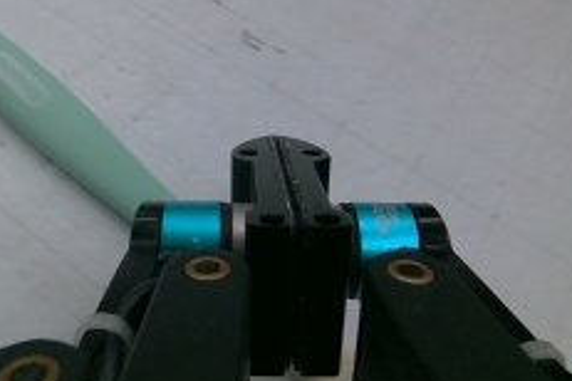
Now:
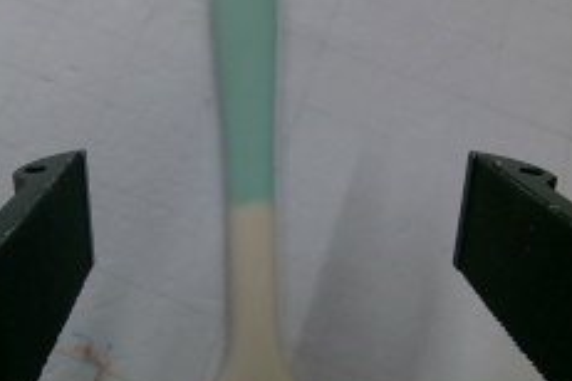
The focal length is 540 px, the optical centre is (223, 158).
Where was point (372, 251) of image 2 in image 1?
out of view
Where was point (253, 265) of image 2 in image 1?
out of view
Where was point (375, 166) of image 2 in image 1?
out of view
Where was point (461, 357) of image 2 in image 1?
out of view
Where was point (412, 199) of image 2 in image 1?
out of view
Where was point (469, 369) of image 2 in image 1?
out of view
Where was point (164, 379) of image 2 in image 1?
out of view
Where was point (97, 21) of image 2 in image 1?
out of view
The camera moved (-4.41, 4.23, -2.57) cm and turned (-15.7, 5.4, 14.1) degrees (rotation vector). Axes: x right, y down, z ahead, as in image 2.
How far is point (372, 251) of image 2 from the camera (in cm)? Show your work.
Same point in image 1: out of view, so can't triangulate
Depth by eye ≈ 13.1 cm
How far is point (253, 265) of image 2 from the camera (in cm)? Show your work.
Same point in image 1: out of view, so can't triangulate
Depth by eye ≈ 12.6 cm
